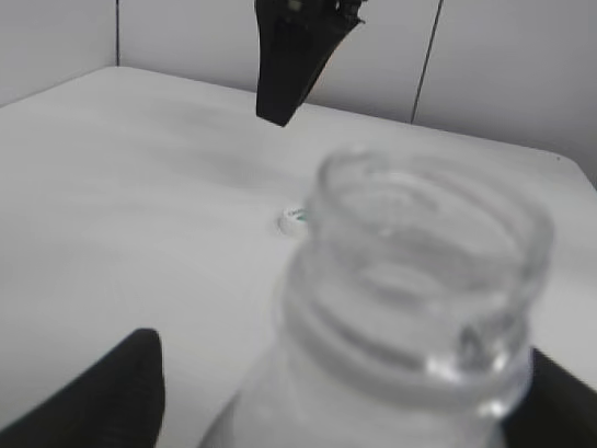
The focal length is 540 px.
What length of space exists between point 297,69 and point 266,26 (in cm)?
3.2

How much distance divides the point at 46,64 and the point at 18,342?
37.1 centimetres

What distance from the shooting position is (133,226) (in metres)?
0.363

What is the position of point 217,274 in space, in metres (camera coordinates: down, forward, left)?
(0.031, 0.331, 0.050)

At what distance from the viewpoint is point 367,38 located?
0.617 meters

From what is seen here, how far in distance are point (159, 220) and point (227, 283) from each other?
8.1 cm

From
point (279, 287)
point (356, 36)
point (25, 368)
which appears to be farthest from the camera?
point (356, 36)

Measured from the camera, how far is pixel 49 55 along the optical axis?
0.543 metres

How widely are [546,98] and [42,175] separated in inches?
20.69

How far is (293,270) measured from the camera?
34.4 cm

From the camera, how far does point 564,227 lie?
460 mm

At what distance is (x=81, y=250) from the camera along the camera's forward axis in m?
0.331

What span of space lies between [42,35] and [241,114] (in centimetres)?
20.4

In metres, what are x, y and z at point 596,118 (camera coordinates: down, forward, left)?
(-0.118, 0.601, -0.334)

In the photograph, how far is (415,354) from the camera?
0.291m

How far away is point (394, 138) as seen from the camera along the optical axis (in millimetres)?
584

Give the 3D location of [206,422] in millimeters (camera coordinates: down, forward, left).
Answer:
(86, 240, 40)

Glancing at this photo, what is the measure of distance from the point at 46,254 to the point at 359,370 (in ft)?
0.637

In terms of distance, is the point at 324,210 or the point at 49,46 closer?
the point at 324,210

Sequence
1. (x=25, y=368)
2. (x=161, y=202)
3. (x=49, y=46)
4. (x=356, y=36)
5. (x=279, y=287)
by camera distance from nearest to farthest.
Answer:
(x=25, y=368)
(x=279, y=287)
(x=161, y=202)
(x=49, y=46)
(x=356, y=36)

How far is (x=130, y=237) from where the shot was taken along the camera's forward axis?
1.153 feet

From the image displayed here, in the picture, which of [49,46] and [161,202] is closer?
[161,202]

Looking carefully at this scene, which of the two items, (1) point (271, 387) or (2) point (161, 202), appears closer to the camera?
(1) point (271, 387)
